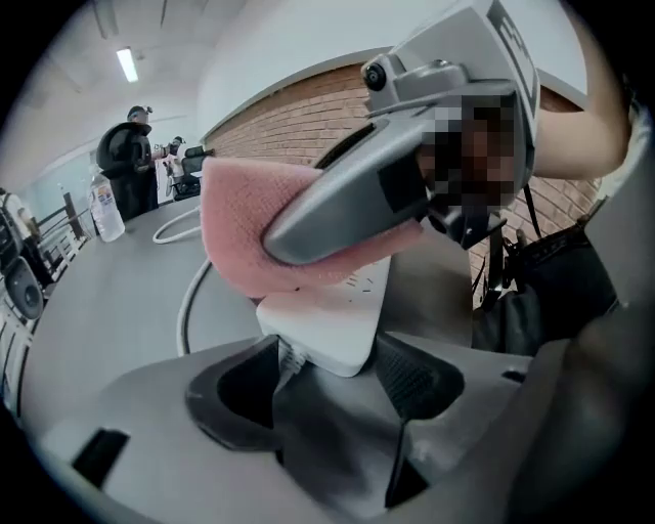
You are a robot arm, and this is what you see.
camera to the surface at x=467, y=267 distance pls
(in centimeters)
22.5 centimeters.
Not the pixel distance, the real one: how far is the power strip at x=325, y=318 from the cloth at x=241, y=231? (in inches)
3.1 inches.
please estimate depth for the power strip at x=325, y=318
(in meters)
0.101 meters.
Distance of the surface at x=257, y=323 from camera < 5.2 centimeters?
No.
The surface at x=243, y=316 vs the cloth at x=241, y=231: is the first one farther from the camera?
Yes.
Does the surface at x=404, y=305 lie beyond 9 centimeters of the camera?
Yes.
